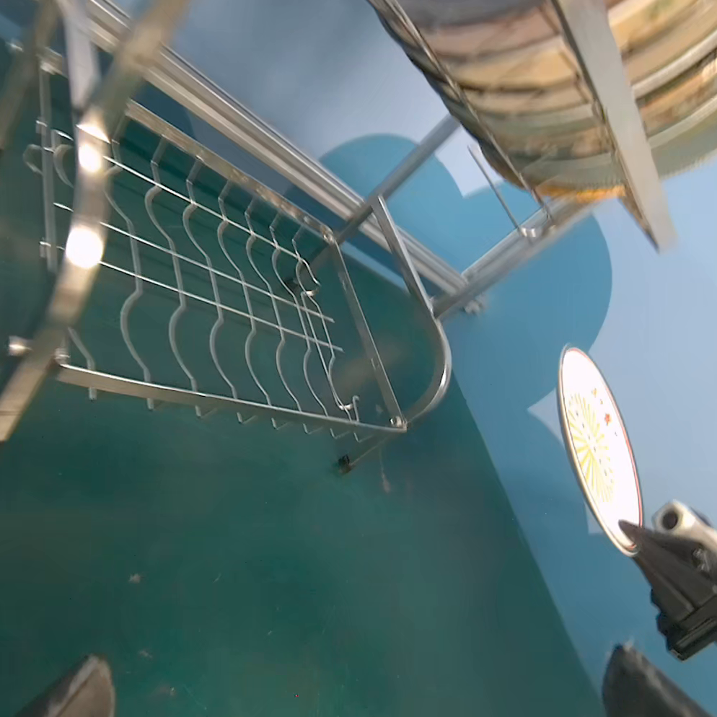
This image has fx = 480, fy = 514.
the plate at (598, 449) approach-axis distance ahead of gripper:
30.0 centimeters
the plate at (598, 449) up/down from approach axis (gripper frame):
16.1 centimeters down
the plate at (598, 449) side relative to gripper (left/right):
Right
